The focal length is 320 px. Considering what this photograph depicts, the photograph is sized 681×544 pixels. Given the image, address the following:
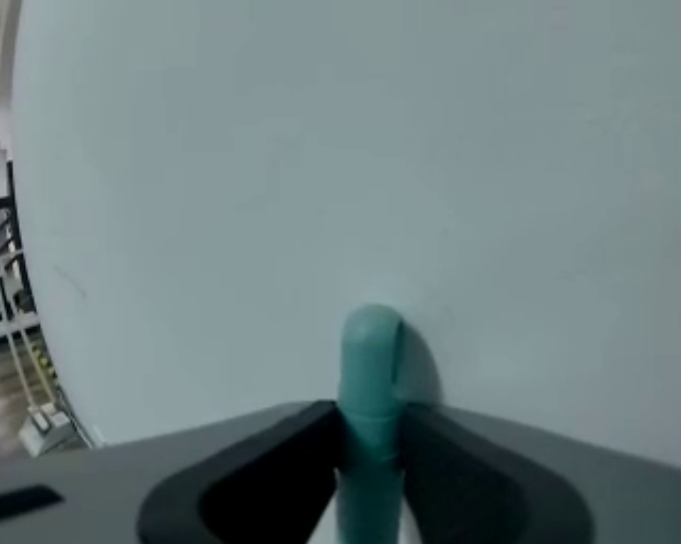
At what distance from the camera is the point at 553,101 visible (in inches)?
2.41

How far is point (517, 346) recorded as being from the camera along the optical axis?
83mm

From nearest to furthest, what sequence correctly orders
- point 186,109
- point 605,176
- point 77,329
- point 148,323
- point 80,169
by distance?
1. point 605,176
2. point 186,109
3. point 148,323
4. point 80,169
5. point 77,329

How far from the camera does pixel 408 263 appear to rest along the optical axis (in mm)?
96

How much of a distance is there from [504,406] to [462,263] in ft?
0.155

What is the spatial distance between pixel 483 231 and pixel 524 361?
1.55 inches

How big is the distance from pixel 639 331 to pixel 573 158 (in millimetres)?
48

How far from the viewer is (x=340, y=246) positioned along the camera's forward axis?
0.360ft

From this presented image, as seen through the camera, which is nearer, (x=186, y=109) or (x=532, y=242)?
(x=532, y=242)

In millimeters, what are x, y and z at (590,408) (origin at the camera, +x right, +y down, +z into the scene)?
(70, 41, 74)

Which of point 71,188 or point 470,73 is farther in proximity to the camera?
point 71,188

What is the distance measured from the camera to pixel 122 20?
6.94 inches

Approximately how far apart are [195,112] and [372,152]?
0.103 m

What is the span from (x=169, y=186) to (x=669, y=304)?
0.709 feet

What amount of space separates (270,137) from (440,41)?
0.071 meters

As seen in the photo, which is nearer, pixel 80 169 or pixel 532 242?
pixel 532 242

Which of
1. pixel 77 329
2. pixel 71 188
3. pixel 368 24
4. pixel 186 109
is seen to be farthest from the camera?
pixel 77 329

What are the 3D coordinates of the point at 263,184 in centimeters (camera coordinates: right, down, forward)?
(-3.1, -3.4, 12.4)

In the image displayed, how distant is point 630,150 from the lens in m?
0.054

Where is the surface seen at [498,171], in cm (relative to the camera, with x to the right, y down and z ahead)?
(4.0, -2.5, 7.4)

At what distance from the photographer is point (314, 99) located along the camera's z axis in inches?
3.95

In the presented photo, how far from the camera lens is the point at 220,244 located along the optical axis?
0.150 metres

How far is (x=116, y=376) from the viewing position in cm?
36.3
